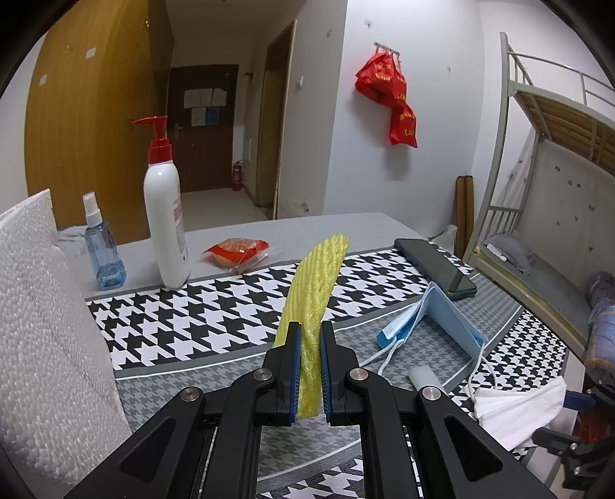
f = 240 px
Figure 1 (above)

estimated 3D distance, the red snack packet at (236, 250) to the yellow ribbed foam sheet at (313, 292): 203 mm
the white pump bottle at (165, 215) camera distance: 211 mm
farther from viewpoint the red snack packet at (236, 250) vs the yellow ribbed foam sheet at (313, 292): The red snack packet
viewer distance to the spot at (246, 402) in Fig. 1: 65 mm
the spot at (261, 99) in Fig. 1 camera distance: 2132 mm
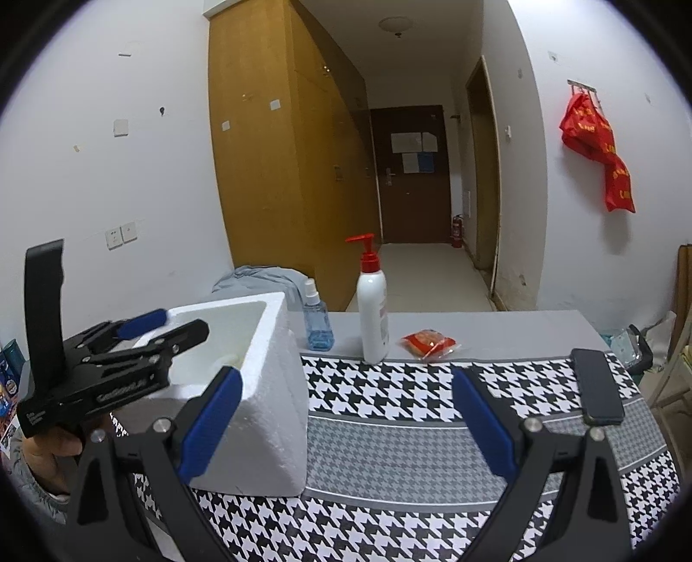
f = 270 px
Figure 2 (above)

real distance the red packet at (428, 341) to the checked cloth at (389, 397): 121 mm
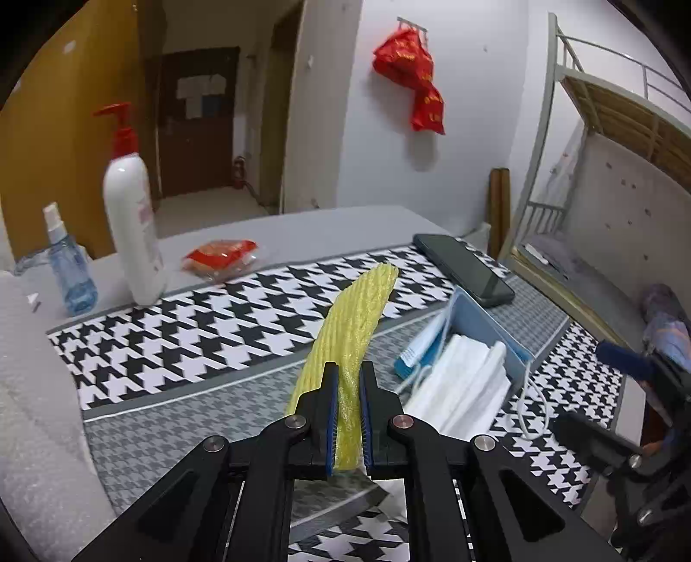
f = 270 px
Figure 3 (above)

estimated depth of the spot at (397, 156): 1281 mm
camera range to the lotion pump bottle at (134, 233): 173 mm
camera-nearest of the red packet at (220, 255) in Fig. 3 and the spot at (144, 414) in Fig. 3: The spot at (144, 414) in Fig. 3
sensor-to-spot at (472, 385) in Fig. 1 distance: 170 mm
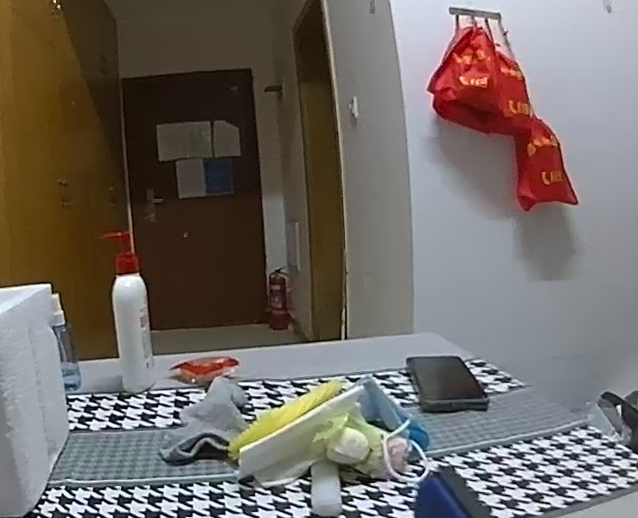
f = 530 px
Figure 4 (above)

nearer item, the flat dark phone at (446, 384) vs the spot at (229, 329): The flat dark phone at (446, 384)
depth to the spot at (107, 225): 3180 mm
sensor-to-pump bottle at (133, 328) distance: 611 mm
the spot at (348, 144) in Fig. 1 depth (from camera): 1201 mm
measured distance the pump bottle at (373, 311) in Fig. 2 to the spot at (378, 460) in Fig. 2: 204 mm
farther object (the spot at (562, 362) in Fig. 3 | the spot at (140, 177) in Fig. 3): The spot at (562, 362) in Fig. 3
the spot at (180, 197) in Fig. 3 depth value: 2830 mm
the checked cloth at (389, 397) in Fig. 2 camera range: 347 mm
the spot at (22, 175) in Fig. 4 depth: 1639 mm
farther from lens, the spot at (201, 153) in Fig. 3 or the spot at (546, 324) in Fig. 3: The spot at (201, 153) in Fig. 3
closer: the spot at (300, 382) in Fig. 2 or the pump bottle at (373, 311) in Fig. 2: The spot at (300, 382) in Fig. 2
